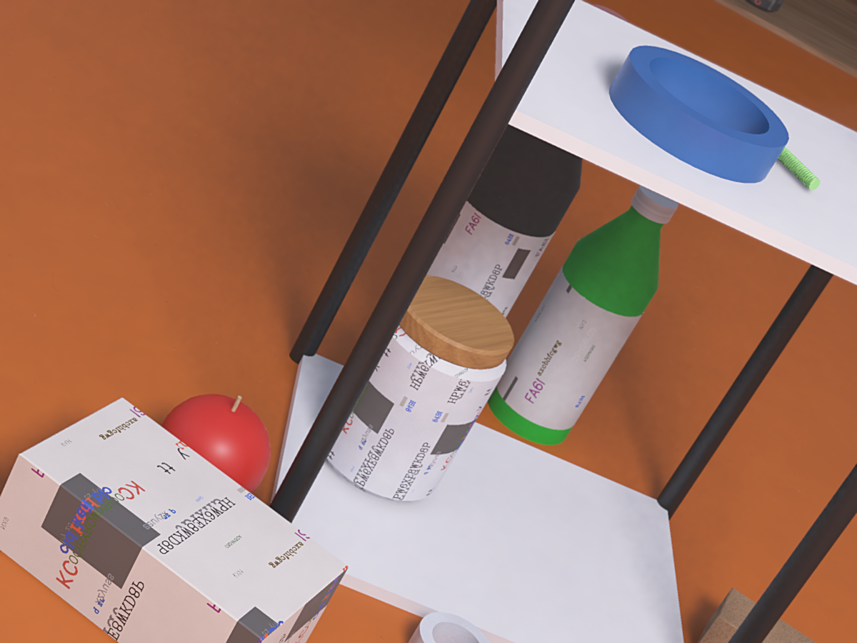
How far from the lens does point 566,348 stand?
1298 mm

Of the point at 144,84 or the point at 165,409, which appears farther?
the point at 144,84

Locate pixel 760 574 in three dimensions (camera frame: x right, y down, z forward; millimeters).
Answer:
(239, 182, 1328)

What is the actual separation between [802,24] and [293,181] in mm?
1317

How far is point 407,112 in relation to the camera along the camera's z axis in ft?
5.677

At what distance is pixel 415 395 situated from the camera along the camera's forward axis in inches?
44.41

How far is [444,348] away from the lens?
1115 mm

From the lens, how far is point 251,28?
5.660 ft

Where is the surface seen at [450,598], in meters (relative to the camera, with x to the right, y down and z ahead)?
(0.013, 0.168, 1.119)

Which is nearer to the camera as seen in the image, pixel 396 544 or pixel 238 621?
pixel 238 621

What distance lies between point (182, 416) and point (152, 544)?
13.5 centimetres

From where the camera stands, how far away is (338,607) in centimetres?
107.7

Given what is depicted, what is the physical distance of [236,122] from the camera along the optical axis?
1547 millimetres

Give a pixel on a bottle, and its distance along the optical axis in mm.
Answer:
[583, 322], 1287 mm

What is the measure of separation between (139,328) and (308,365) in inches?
4.71

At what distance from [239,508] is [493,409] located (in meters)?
0.369

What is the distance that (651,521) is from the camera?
1302 millimetres

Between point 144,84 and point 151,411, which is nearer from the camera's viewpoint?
point 151,411
